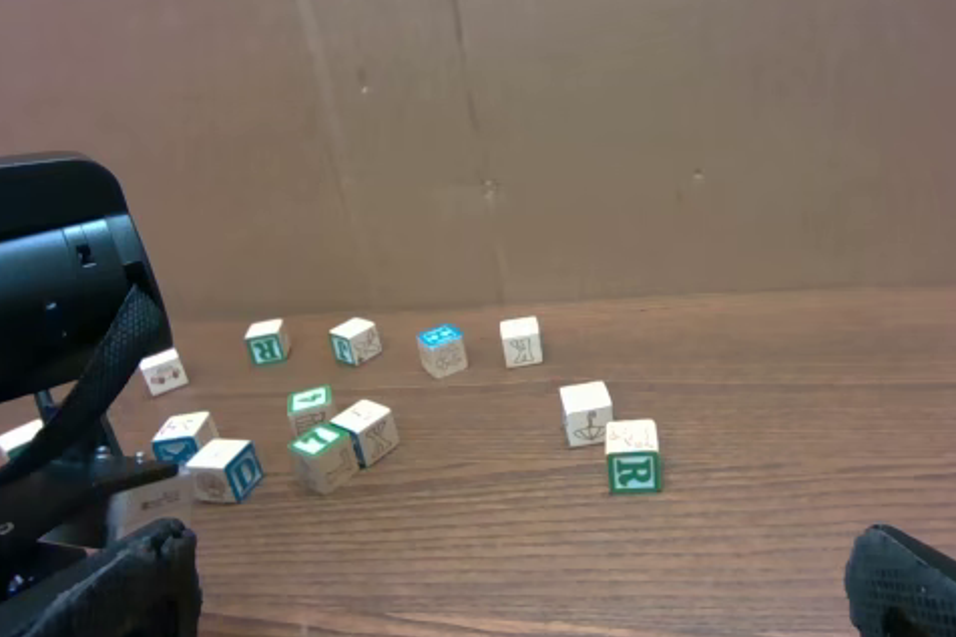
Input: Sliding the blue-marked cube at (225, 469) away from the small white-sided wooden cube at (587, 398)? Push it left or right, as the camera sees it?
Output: left
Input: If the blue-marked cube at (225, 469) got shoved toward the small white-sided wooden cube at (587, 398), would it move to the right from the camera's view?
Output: yes
